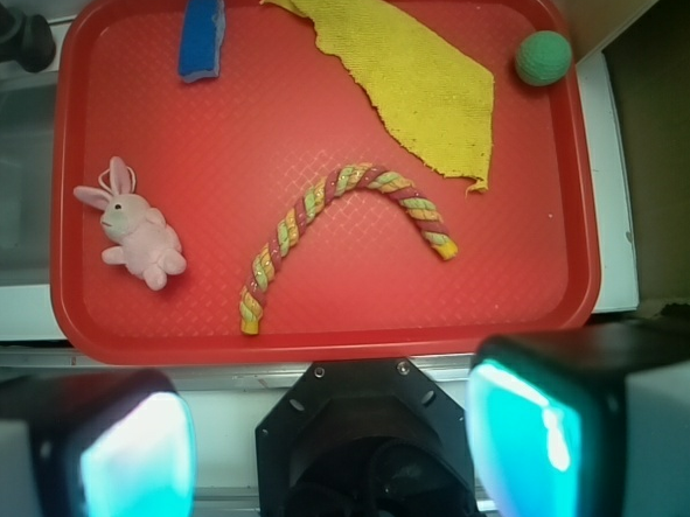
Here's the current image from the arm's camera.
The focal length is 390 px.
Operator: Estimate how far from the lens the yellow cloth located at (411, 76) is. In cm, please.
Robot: 29.1 cm
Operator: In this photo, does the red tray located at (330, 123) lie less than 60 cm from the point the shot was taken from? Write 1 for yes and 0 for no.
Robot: 1
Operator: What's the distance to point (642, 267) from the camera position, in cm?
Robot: 29.2 cm
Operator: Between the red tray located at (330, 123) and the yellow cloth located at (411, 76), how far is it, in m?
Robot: 0.071 m
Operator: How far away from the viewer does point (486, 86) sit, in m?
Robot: 0.294 m
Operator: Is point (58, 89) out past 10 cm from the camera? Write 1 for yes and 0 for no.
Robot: 1
